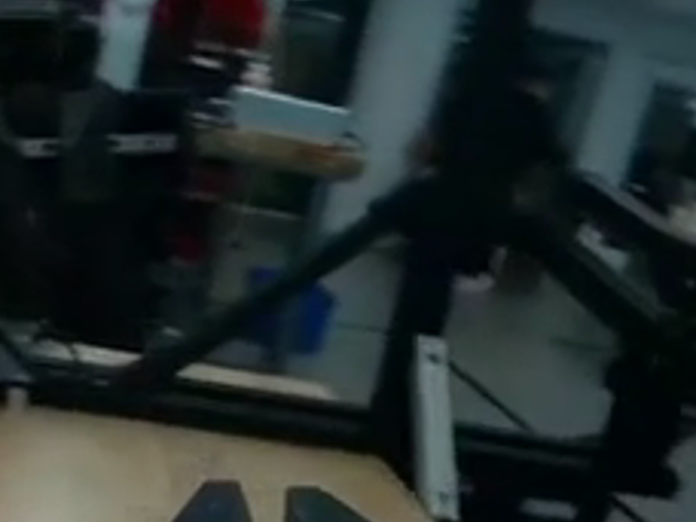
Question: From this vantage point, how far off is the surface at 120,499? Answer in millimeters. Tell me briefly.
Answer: Seen from the camera, the surface at 120,499 lies at a depth of 622 millimeters.

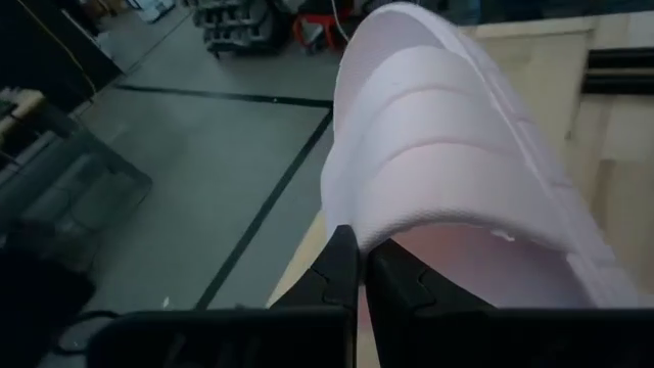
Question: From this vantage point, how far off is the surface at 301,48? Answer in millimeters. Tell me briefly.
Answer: Seen from the camera, the surface at 301,48 lies at a depth of 2722 millimeters.

